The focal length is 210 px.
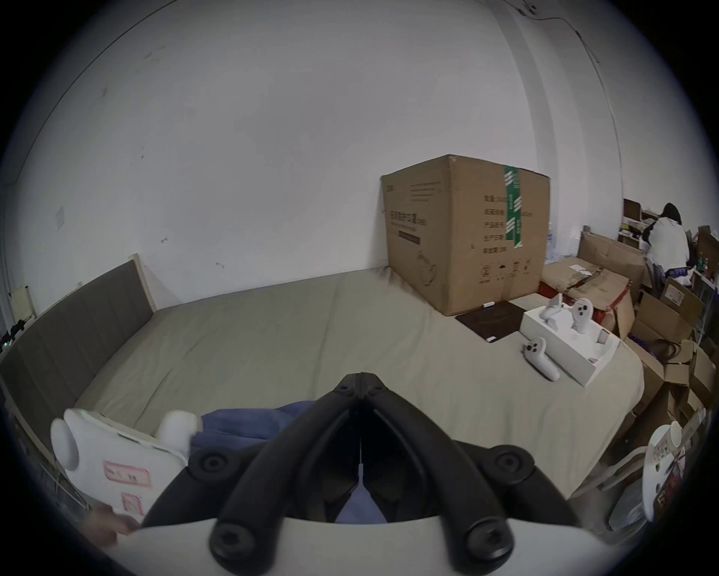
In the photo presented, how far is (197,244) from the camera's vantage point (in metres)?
0.905

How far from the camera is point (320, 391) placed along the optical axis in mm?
419

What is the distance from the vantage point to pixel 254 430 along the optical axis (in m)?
0.320

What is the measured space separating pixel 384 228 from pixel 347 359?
80.2cm

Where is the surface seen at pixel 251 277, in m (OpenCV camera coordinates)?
(-0.577, -0.057, 1.043)

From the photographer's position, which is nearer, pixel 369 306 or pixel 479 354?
pixel 479 354

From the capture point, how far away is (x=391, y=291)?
855 millimetres

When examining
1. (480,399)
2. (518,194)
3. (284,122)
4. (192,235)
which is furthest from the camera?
(192,235)

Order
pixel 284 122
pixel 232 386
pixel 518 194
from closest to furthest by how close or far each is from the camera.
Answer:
pixel 232 386 → pixel 518 194 → pixel 284 122

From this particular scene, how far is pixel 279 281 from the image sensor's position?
1086 millimetres

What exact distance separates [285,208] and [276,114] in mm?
500

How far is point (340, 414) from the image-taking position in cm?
7.5

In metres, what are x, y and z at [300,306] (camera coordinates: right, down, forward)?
(-0.227, 0.069, 0.804)

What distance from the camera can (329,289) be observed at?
0.932 metres

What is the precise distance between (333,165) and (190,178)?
759 millimetres

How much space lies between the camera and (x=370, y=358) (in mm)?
506

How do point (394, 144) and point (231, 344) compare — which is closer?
point (231, 344)

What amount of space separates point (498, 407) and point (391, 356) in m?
0.280

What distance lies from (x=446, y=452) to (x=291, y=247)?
1.089 m

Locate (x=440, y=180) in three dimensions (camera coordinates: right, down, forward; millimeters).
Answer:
(233, -311, 538)

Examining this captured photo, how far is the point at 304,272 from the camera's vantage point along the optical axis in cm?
110.1

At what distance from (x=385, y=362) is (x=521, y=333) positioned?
418 mm

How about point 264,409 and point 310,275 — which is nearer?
point 264,409
